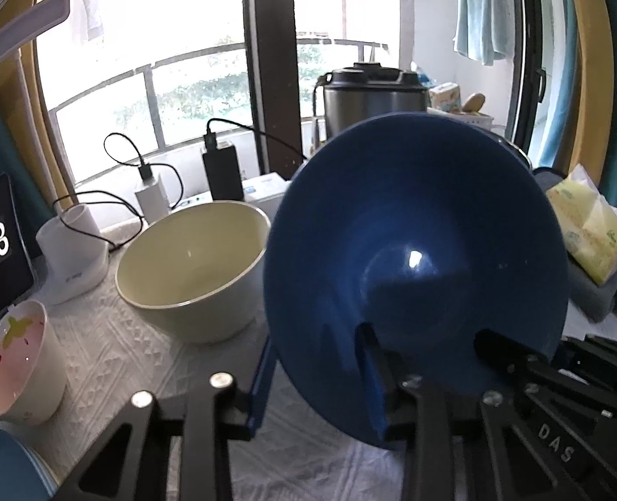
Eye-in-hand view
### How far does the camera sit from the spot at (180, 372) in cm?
About 16.5 cm.

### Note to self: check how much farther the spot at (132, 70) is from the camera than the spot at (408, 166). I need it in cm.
About 100.8 cm.

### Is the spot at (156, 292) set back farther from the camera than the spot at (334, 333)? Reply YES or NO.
YES.

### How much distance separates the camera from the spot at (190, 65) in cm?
About 130.7 cm.

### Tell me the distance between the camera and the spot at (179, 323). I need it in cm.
About 14.2 cm.

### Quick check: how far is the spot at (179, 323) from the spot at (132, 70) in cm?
About 187.8 cm.

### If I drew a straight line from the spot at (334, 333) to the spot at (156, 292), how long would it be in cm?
About 14.8 cm.

